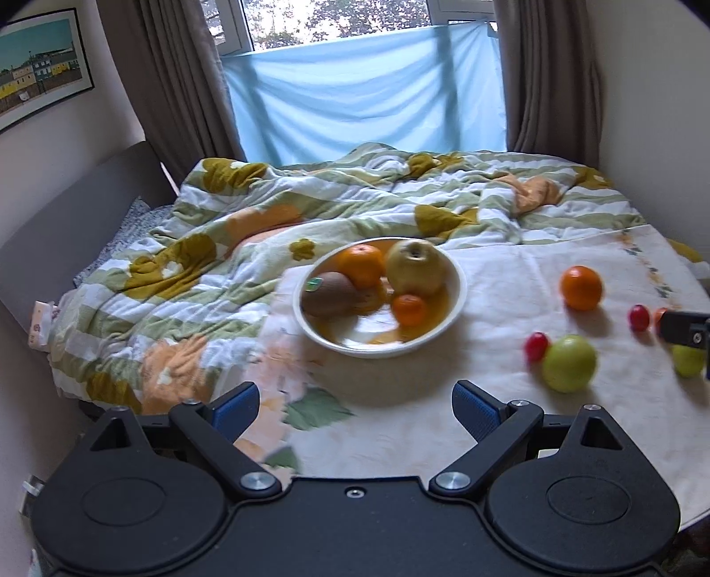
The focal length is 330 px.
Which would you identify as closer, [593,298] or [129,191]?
[593,298]

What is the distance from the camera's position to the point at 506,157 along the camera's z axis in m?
1.116

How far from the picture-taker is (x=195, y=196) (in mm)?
1010

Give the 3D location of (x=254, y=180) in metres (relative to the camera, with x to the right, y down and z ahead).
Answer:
(-0.328, -0.423, 0.987)

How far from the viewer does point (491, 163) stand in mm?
1093

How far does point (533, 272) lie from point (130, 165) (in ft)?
5.192

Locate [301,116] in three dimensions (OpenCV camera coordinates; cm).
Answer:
(-25.8, -92.3, 137.4)

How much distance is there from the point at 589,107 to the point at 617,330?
1.302m

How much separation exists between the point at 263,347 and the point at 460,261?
274 millimetres

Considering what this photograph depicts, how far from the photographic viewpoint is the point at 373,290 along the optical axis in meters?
0.403

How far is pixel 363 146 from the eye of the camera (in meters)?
1.292

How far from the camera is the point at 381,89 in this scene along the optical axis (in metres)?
1.260

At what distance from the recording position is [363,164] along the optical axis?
1.176 m

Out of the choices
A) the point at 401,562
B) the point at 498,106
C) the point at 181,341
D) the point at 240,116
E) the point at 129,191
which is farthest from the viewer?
the point at 240,116

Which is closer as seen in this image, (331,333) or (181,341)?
(331,333)

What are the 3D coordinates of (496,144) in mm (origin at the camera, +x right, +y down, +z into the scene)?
(702, -819, 1385)

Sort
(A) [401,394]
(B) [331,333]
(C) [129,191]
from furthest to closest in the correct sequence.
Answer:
1. (C) [129,191]
2. (B) [331,333]
3. (A) [401,394]

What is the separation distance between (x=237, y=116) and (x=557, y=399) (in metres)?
1.702

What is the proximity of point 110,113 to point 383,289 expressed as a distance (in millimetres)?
1615

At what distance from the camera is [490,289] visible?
1.234 feet

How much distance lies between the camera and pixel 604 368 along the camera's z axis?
26.4 cm

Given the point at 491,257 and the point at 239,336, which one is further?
the point at 239,336

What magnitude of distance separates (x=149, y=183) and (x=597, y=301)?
65.67 inches
